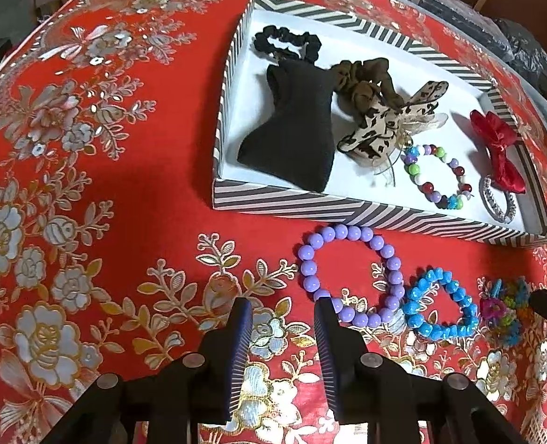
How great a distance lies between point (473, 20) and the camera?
453 mm

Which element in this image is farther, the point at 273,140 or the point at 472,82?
the point at 472,82

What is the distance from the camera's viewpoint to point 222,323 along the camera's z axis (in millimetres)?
146

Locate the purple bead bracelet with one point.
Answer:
(348, 276)

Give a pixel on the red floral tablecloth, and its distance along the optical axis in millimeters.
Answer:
(51, 207), 147 millimeters

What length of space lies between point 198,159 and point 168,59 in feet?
0.381

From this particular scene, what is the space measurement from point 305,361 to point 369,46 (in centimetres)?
31.4

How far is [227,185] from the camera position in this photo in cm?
13.8

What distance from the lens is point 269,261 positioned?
0.538ft

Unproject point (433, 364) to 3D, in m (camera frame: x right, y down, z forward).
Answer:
(0.109, 0.097, 0.158)

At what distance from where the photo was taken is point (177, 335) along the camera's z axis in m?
0.138

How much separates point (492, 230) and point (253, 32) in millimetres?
278

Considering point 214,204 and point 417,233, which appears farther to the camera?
point 417,233

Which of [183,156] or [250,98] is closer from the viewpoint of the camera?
[183,156]

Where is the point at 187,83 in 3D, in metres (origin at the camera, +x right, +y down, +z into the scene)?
(-0.069, -0.111, 0.204)

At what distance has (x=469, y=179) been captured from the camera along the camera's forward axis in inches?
8.98

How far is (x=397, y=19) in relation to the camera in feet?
1.159

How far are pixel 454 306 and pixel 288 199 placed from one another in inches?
5.89

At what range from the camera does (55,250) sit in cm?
13.8

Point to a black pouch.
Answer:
[292, 127]
